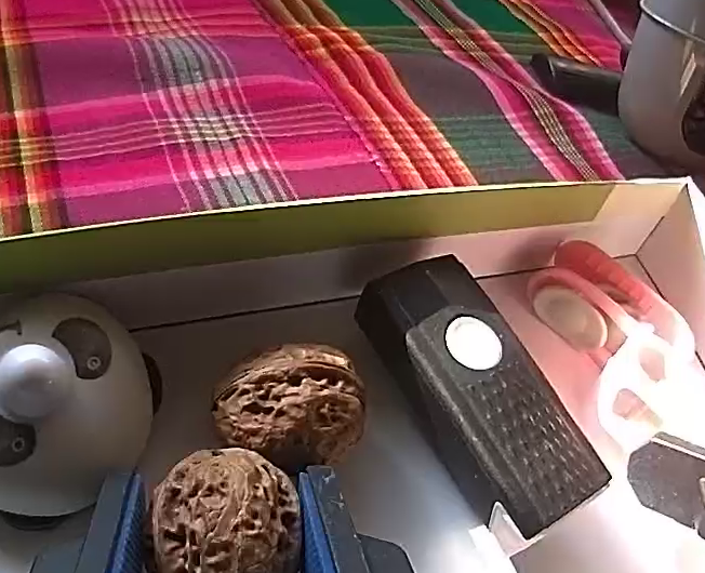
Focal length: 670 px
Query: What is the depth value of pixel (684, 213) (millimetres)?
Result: 190 mm.
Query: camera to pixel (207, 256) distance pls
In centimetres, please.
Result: 13.4 cm.
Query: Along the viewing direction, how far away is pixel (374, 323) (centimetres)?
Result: 14.7 cm.
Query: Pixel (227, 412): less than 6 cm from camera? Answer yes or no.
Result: No.
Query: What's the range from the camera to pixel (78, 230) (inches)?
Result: 4.6 in.
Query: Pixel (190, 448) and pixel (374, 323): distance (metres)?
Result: 0.048 m.
